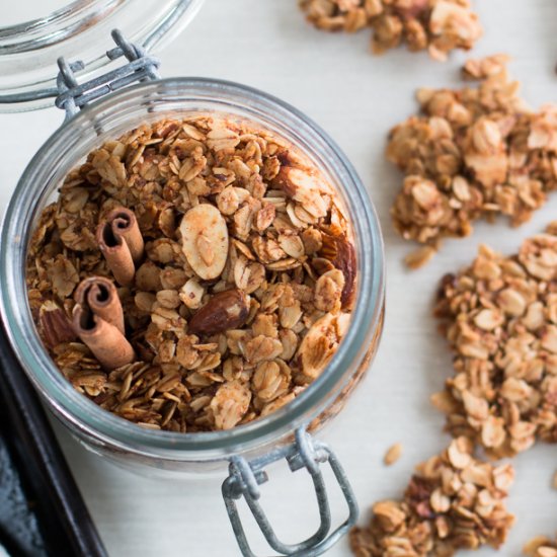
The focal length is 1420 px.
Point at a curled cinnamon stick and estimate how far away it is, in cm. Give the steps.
Location: (101, 322)
Edges: (87, 279), (115, 368)
Span in pixels = √((115 − 87)² + (368 − 279)²) = 93 px
Actual span ≈ 2.5 cm
Distance from the camera = focal length × actual span / span in pixels = 1420 × 2.5 / 93 = 38.2 cm
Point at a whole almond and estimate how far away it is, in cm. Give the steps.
Location: (205, 240)
Edges: (201, 204), (210, 280)
Span in pixels = √((210 − 201)² + (280 − 204)²) = 77 px
Actual span ≈ 2.2 cm
Distance from the camera = focal length × actual span / span in pixels = 1420 × 2.2 / 77 = 40.6 cm
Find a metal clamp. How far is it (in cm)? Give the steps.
Location: (106, 80)
Edges: (56, 97), (154, 57)
Span in pixels = √((154 − 56)² + (97 − 57)²) = 106 px
Actual span ≈ 3.2 cm
Distance from the camera = focal length × actual span / span in pixels = 1420 × 3.2 / 106 = 42.9 cm
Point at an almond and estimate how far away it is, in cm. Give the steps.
Location: (342, 263)
Edges: (334, 236), (350, 307)
Span in pixels = √((350 − 334)² + (307 − 236)²) = 73 px
Actual span ≈ 2.1 cm
Distance from the camera = focal length × actual span / span in pixels = 1420 × 2.1 / 73 = 40.8 cm
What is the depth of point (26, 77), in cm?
46.3
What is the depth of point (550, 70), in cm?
52.7
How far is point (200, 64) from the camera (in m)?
0.522
